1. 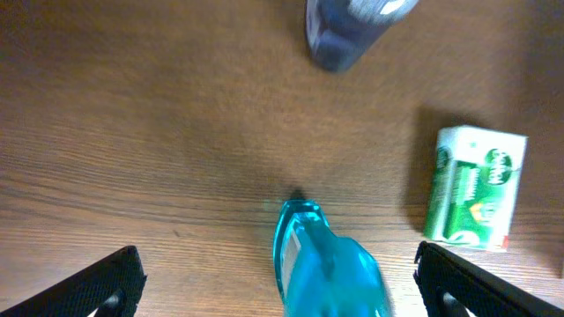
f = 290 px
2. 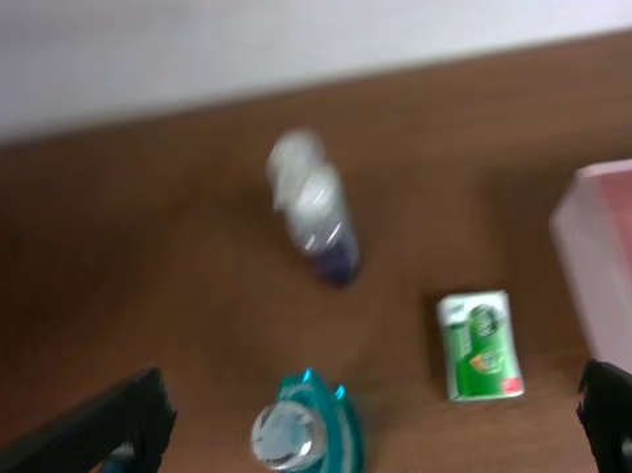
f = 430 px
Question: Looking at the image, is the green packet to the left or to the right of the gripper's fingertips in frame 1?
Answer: right

